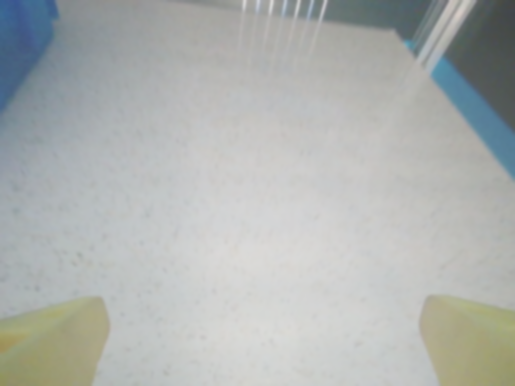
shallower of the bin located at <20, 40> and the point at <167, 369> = The point at <167, 369>
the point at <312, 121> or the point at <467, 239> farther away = The point at <312, 121>
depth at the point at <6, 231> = 17 centimeters
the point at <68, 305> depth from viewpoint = 8 centimeters
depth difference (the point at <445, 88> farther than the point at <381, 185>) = 20 centimeters
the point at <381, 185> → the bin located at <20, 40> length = 31 centimeters
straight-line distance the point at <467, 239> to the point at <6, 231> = 30 centimeters
